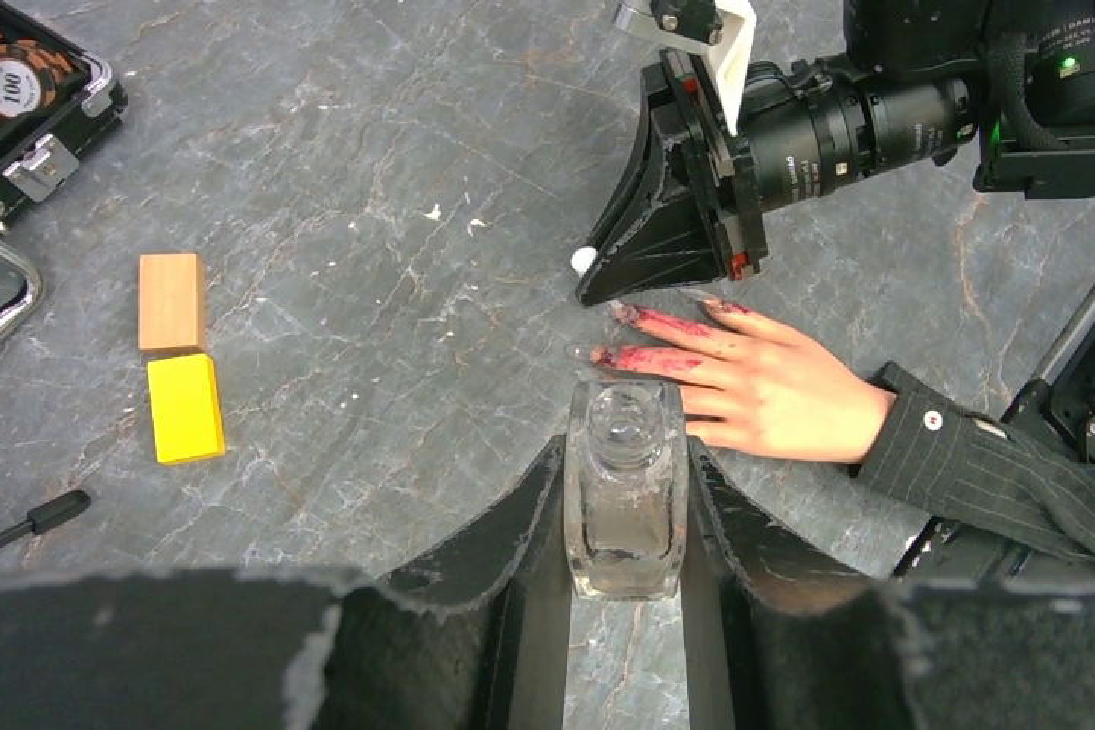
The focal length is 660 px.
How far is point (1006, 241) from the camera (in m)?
0.52
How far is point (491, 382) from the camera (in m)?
0.37
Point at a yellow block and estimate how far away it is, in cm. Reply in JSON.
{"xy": [184, 418], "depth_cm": 31.1}
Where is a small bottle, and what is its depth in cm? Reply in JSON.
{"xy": [628, 447], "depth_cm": 11.7}
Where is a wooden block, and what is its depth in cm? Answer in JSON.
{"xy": [172, 272], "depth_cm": 32.7}
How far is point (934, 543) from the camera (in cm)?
42.0
